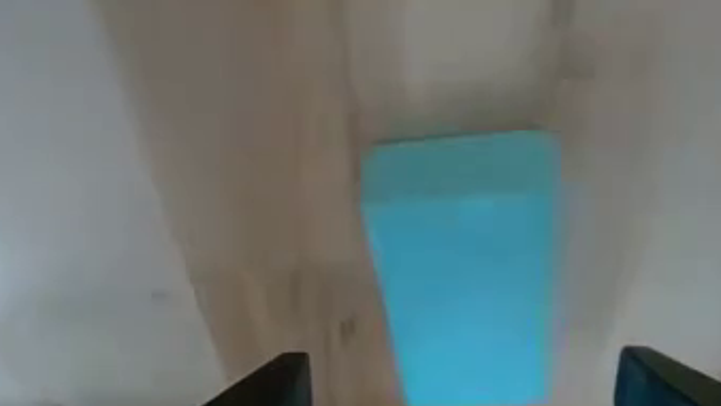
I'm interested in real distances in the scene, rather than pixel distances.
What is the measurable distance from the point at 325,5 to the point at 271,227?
0.049 meters

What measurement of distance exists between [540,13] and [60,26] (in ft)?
0.241

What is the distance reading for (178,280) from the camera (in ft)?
0.494

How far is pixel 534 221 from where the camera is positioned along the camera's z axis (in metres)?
0.113

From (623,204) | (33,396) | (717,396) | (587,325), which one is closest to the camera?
(717,396)

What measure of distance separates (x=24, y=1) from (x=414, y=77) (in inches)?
2.36

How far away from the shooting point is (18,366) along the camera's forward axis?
0.172m

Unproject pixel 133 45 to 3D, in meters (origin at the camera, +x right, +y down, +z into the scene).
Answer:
(-0.035, -0.024, 0.112)

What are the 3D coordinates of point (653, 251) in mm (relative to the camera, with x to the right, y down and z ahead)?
(63, 10, 144)

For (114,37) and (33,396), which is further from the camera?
(33,396)

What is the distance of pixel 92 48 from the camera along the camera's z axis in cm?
11.2

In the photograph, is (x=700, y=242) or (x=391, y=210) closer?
(x=391, y=210)

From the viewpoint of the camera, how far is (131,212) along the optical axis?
137 millimetres

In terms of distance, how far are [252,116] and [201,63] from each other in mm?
12

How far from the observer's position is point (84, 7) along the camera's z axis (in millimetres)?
108

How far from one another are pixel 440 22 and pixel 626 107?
3.7 centimetres

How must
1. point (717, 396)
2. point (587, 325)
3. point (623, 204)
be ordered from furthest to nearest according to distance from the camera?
point (587, 325) > point (623, 204) > point (717, 396)

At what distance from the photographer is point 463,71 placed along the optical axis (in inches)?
4.50

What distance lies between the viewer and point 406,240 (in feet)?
0.389

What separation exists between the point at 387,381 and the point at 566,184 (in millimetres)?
73

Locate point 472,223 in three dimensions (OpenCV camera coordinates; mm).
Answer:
(19, 4, 115)

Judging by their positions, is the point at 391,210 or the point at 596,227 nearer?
the point at 391,210

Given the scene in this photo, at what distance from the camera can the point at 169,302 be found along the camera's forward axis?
0.155m
